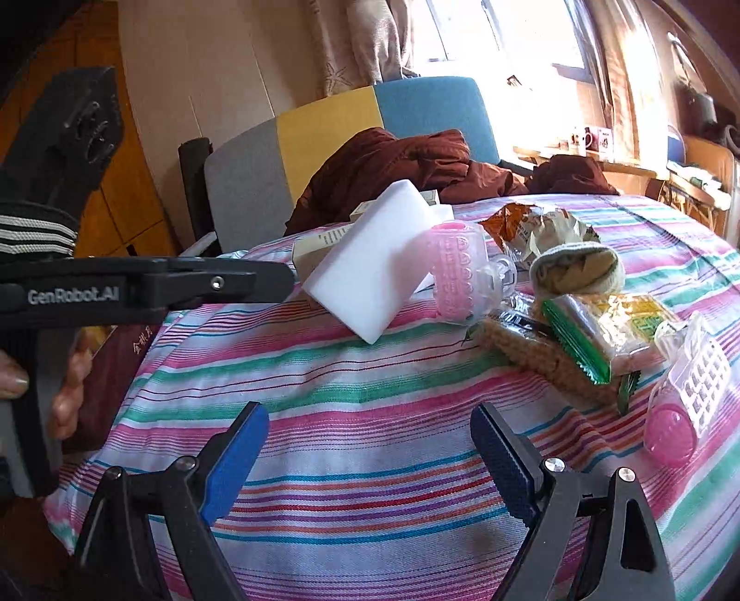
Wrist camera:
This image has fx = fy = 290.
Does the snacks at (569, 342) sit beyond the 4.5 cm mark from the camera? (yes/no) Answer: Yes
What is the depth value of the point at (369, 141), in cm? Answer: 42.6 cm
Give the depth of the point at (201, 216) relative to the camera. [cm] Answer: 105.4 cm
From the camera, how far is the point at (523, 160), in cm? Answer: 92.9 cm
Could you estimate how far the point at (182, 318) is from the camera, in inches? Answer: 11.0 in
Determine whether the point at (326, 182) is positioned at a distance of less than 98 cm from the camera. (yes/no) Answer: Yes
